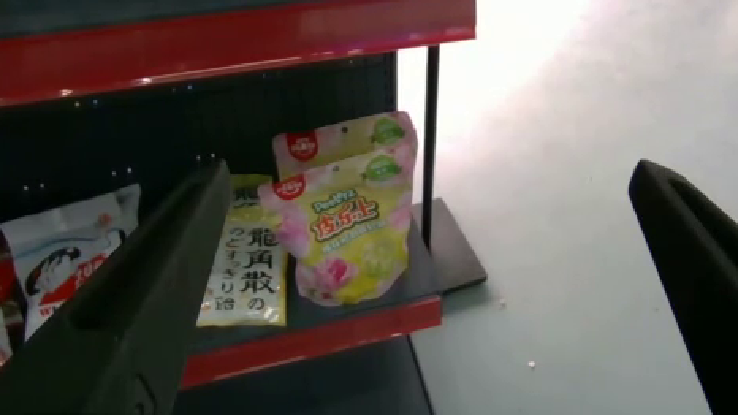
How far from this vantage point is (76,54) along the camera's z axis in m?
0.338

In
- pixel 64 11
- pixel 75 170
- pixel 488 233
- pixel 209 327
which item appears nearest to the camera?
pixel 64 11

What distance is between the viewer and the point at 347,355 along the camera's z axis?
106.6 centimetres

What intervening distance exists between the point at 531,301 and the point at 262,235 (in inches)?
33.51

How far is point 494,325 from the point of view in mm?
1291

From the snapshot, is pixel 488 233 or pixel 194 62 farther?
pixel 488 233

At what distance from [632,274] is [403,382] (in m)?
0.761

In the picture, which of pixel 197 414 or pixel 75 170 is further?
pixel 197 414

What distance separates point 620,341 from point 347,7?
3.933 feet

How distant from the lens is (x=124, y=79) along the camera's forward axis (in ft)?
1.141

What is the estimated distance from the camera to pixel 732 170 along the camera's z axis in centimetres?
168.5

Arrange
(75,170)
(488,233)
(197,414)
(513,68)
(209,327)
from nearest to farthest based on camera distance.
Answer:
(209,327), (75,170), (197,414), (488,233), (513,68)

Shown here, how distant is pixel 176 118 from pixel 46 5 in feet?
1.340

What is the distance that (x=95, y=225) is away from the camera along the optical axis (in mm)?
722

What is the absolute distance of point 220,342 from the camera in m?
0.652

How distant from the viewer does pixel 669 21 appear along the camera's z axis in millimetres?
2324

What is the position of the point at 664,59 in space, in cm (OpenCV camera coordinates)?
(124.0, -62.1, 211.1)

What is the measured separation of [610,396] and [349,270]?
85.4 cm

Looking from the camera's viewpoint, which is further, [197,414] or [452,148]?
[452,148]

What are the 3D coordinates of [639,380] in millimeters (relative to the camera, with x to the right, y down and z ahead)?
(631, 405, 1193)

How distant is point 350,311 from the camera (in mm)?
679

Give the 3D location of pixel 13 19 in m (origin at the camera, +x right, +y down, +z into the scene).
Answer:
(-0.231, -0.123, 0.342)

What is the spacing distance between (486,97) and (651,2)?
1216mm
